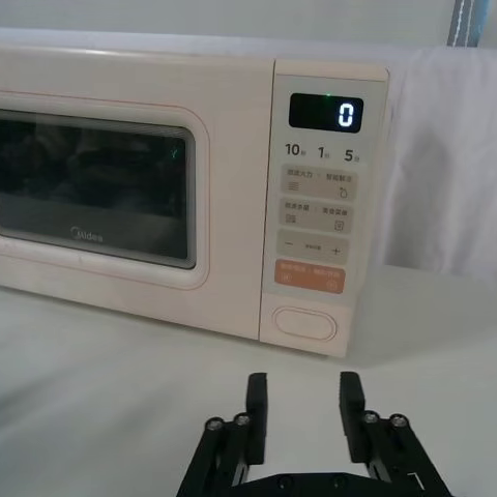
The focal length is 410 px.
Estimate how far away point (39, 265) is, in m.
0.411
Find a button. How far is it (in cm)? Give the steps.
Location: (303, 323)
Endpoints: (274, 317), (336, 329)
Apparent size = √((336 − 274)² + (329 − 317)²) = 63 px
Actual size ≈ 5.6 cm
Depth = focal length × actual size / apparent size = 410 × 5.6 / 63 = 36.4 cm
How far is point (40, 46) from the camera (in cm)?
32.3
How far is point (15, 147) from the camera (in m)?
0.370
